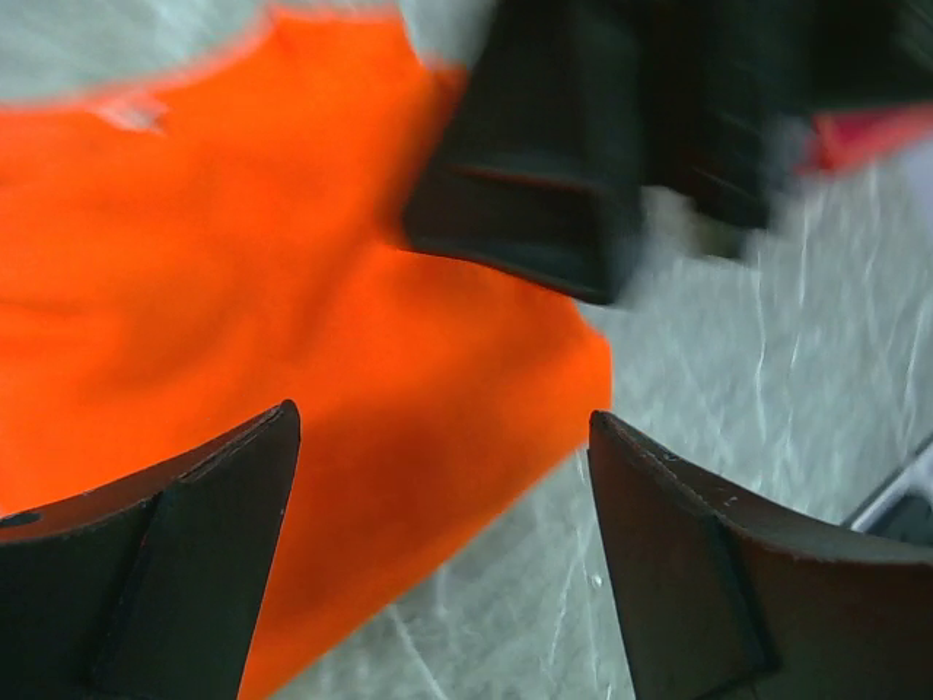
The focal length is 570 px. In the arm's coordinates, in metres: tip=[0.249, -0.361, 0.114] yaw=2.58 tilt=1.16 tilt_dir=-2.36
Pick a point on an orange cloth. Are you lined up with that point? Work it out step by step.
Orange cloth: pixel (206, 269)
Going straight down, the gripper lands at: (358, 438)
Error right in the picture ≈ -0.058 m
Error up in the picture ≈ 0.055 m
Picture right, in the arm's axes = (cos(yaw), sin(yaw)) = (cos(2.58), sin(2.58)) = (-0.846, 0.533)
Picture up, in the arm's axes = (-sin(yaw), cos(yaw)) = (-0.533, -0.846)
Move = error right * picture right + error up * picture up = -0.058 * (-0.846, 0.533) + 0.055 * (-0.533, -0.846) = (0.020, -0.077) m
Target = tip + move = (0.249, -0.361) + (0.020, -0.077) = (0.269, -0.438) m
Length of the move = sqrt(0.020^2 + (-0.077)^2) = 0.080 m
Lined up (within 0.02 m)? 0.080 >= 0.02, so no
